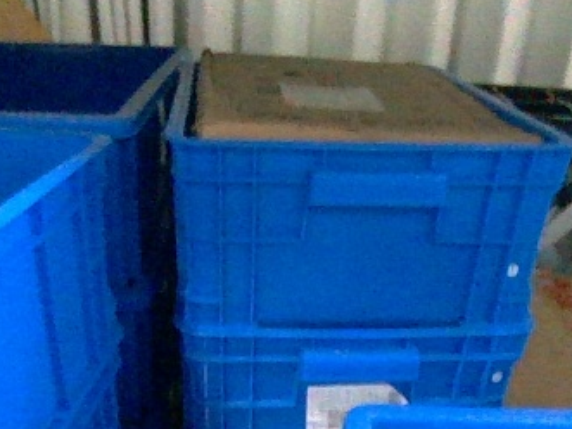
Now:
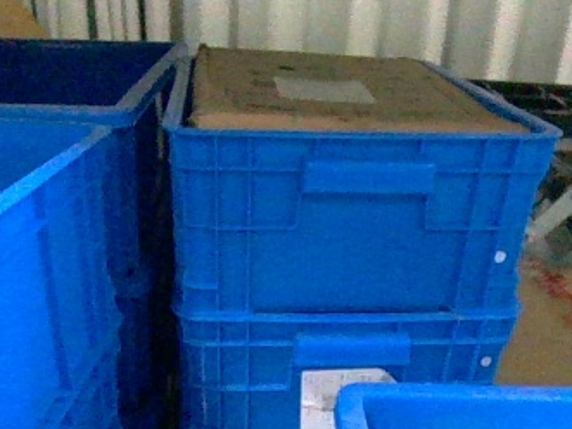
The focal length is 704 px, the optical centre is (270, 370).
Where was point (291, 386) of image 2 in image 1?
[296, 402]
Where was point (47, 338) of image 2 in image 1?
[44, 357]
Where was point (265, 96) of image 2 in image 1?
[270, 103]
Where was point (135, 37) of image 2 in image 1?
[138, 41]
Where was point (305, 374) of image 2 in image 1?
[311, 390]
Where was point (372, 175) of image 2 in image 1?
[381, 187]
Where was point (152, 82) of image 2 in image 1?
[155, 88]
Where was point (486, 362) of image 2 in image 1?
[497, 378]
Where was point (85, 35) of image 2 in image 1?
[88, 39]
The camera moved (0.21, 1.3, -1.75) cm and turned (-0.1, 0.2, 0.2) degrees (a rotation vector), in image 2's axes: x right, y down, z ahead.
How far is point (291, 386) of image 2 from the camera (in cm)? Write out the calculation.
In image 1: (296, 402)
Lens distortion: small
Corrected for the turn = (296, 402) rotated by (0.1, -0.2, -0.2) degrees = (294, 401)
Shift in y = 401 - 386 = 15 px
Pixels from centre = 401 - 370 = 31 px
Depth = (focal length * move down - pixels from centre * move ahead) / shift = (704 * 1.3 - 31 * (-1.75)) / 15 = (915.2 - (-54.25)) / 15 = 969.45 / 15 = 64.6 cm
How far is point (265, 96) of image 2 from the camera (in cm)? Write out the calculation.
In image 1: (270, 103)
Lens distortion: small
Corrected for the turn = (270, 103) rotated by (0.1, -0.2, -0.2) degrees = (267, 102)
Shift in y = 102 - 96 = 6 px, too small to triangulate
Depth: about 65.3 cm
